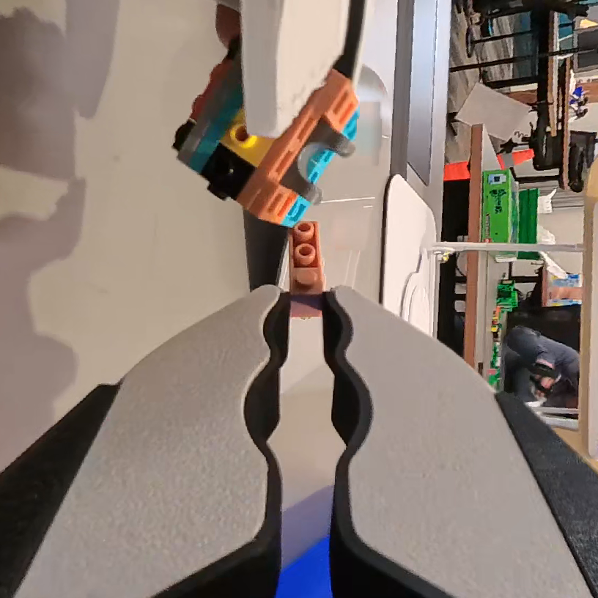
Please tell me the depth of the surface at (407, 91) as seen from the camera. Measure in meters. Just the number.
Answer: 0.516
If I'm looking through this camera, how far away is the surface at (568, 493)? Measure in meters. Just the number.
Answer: 0.077
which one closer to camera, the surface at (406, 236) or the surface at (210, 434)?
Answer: surface at (210, 434)
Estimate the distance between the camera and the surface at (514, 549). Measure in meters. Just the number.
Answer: 0.069
